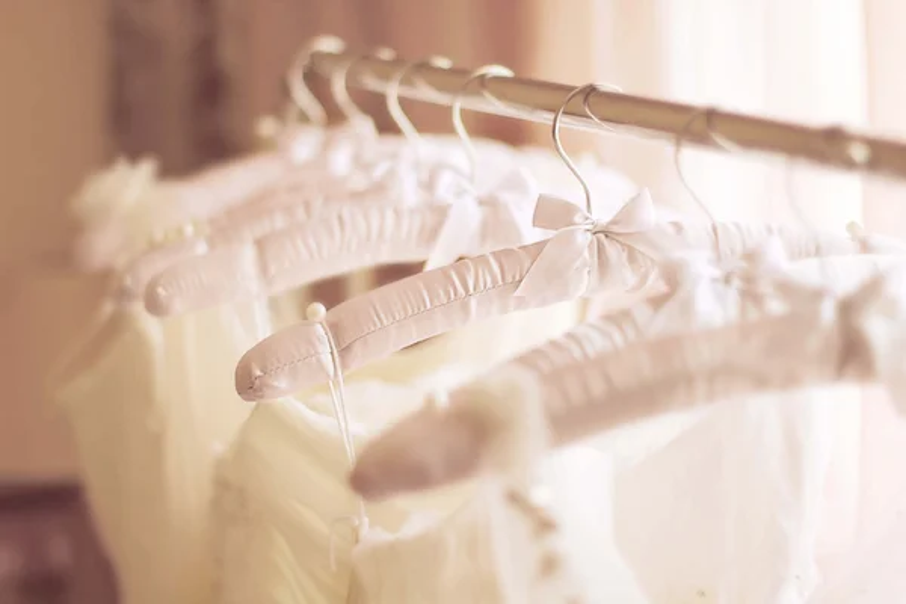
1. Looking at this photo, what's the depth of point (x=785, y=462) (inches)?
Roughly 32.9 in.
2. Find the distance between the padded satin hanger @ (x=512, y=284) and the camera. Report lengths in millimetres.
It's roughly 868 mm from the lens.
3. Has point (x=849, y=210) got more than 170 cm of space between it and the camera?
No
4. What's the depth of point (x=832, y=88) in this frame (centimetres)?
About 109.2 cm from the camera.
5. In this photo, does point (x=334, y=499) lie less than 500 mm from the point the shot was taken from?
No
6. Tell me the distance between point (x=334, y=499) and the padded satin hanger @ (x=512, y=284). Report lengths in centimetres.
17.9 cm or so.
